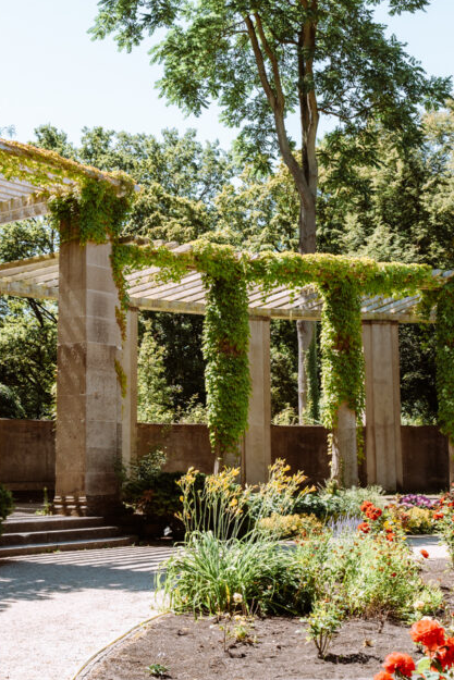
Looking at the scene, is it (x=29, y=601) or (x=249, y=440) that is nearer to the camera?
(x=29, y=601)

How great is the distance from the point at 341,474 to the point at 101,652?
450 inches

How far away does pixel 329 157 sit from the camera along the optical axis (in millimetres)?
23353

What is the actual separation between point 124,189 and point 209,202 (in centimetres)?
1996

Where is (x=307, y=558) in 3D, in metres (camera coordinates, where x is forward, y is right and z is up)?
(6.39, 0.61, -1.65)

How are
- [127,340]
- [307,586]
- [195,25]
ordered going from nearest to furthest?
[307,586] < [127,340] < [195,25]

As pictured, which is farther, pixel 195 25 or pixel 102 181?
pixel 195 25

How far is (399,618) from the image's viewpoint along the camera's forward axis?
5983 millimetres

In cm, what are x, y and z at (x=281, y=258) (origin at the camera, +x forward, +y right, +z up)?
(1552, 100, 151)

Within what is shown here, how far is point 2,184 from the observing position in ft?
42.9

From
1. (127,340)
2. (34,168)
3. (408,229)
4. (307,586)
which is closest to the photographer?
(307,586)

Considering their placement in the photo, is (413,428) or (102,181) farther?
(413,428)

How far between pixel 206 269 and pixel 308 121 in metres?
8.86

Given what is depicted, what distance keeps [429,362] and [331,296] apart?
11297 mm

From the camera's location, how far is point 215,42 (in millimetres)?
22400

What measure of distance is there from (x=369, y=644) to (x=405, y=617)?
0.82 m

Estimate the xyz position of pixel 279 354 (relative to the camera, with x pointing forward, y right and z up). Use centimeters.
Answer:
(2864, 177, -48)

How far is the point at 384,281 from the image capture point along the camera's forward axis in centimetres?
1685

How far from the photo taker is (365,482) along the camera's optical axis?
61.7 ft

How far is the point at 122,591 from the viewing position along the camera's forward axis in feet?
25.4

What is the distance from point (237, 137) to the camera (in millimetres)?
23632

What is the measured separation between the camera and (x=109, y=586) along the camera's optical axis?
8003 millimetres

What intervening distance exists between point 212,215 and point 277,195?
112 inches
